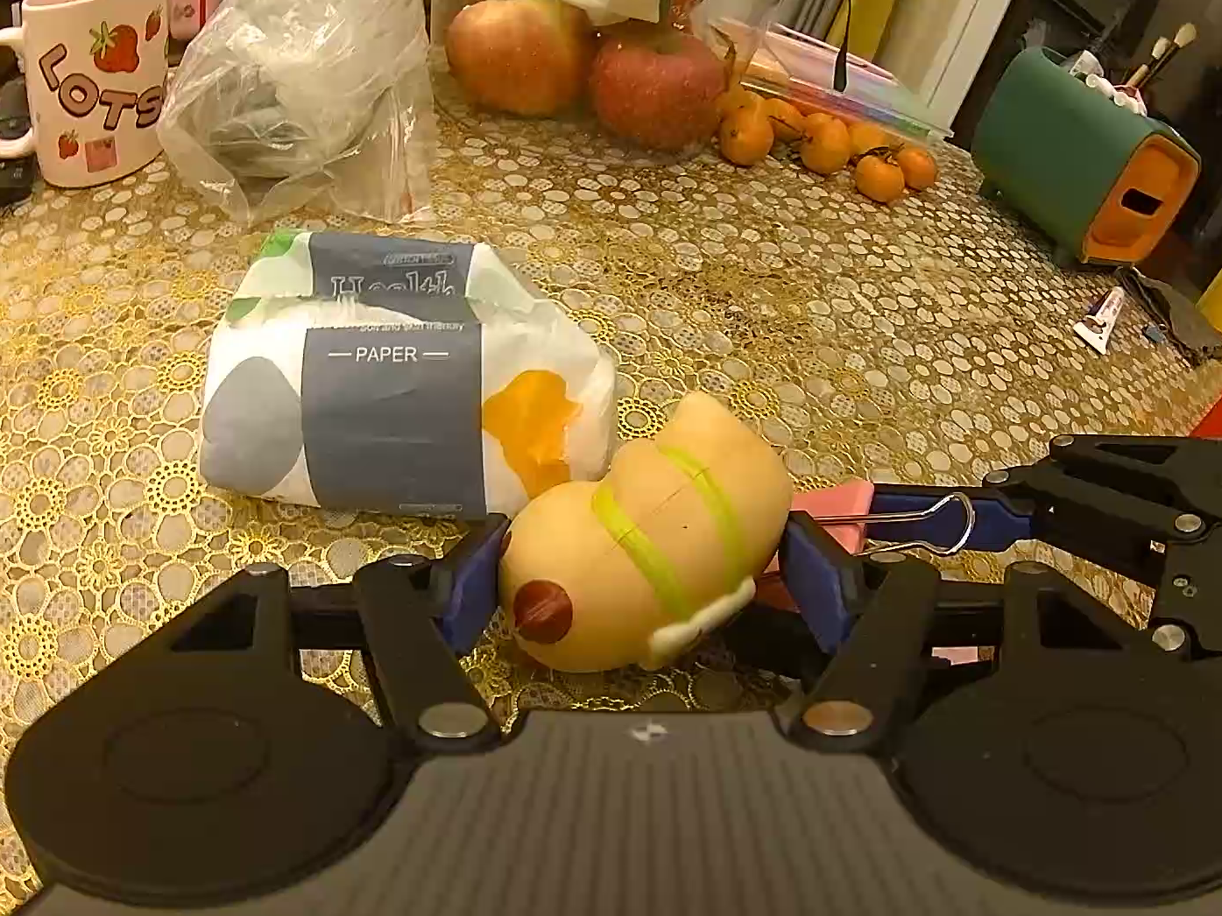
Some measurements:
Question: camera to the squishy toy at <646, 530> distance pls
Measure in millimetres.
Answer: roughly 125 millimetres

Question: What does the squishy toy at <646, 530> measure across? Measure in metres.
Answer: roughly 0.040 metres

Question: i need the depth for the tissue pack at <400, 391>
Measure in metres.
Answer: roughly 0.149 metres

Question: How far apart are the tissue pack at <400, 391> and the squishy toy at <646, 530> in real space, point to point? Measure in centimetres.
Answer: roughly 6.8 centimetres

